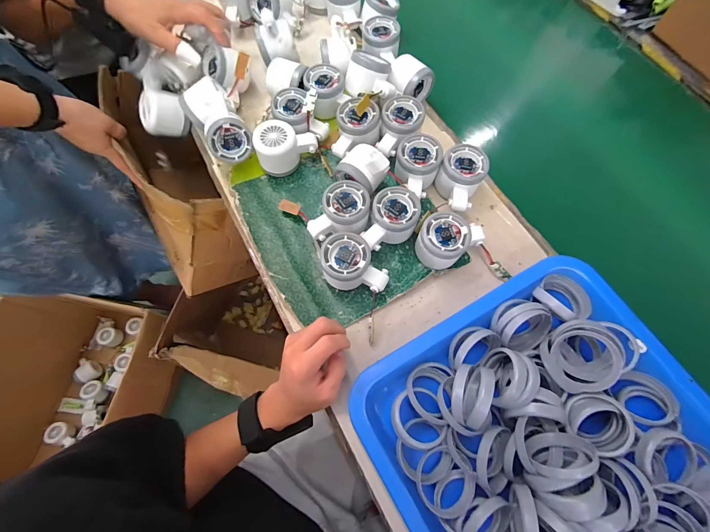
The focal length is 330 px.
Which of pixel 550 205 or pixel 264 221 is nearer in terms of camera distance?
pixel 264 221

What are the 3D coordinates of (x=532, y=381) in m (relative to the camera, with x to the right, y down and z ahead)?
(0.171, 0.111, 0.319)

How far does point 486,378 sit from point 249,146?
1.335ft

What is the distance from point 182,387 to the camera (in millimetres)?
1064

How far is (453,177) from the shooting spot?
42.5 centimetres

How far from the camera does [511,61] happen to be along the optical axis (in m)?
0.92

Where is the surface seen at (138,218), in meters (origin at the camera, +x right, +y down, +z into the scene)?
(-0.473, -0.104, 0.723)

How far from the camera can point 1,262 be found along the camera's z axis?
511mm

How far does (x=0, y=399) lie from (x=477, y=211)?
1.29 meters

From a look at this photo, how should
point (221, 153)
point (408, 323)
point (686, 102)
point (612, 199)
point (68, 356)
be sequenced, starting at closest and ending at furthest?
point (408, 323)
point (221, 153)
point (686, 102)
point (612, 199)
point (68, 356)

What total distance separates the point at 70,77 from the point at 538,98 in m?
1.13

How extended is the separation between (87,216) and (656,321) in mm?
1595

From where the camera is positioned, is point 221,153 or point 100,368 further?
point 100,368

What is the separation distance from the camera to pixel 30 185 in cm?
50.8

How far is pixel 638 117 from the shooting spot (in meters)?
0.68

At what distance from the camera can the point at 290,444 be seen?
52.4cm

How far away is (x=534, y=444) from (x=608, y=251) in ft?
3.29

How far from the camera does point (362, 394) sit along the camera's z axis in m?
0.34

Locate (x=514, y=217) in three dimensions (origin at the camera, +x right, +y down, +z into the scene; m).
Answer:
(0.220, -0.068, 0.458)

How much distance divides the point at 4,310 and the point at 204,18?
90.8 centimetres

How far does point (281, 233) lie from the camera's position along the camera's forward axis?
44.5 cm

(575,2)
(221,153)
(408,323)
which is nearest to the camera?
(408,323)

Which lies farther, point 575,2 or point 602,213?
point 602,213
